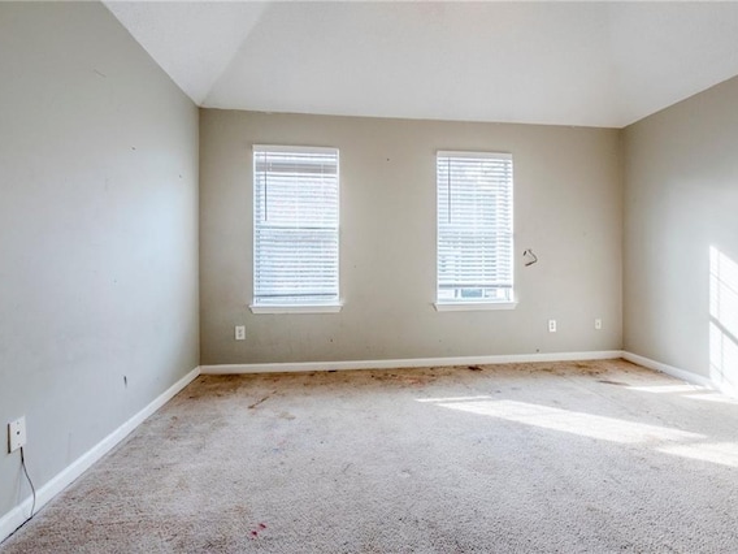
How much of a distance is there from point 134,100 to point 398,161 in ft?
7.09

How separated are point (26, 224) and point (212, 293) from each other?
6.37ft

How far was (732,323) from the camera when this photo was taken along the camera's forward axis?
9.18 ft

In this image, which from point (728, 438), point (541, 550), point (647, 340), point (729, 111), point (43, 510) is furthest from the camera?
point (647, 340)

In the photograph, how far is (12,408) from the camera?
1.49 metres

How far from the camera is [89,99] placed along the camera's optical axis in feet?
6.35

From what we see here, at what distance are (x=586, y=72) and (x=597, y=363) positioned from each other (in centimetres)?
278

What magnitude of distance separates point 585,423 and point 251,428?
7.11ft

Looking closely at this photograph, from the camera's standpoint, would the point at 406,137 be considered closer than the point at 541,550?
No

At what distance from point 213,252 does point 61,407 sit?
1880 millimetres

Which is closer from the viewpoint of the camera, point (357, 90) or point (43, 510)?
point (43, 510)

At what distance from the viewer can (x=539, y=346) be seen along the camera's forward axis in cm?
378

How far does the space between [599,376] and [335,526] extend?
2.90m

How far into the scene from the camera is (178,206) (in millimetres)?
3000

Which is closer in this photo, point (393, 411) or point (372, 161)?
point (393, 411)

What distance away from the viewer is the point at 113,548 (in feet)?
4.48

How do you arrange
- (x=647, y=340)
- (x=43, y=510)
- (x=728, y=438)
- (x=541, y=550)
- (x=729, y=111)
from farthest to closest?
(x=647, y=340), (x=729, y=111), (x=728, y=438), (x=43, y=510), (x=541, y=550)

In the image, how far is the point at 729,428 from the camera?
2.26 metres

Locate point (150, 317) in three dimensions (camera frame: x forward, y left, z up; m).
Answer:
(2.56, 1.51, -0.28)

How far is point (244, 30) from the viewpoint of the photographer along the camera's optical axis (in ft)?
9.01

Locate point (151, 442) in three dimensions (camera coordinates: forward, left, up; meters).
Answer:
(2.17, 1.27, -0.97)

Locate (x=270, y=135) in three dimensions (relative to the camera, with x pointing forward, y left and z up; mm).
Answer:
(3467, 922, 1331)

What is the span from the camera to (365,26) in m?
2.76
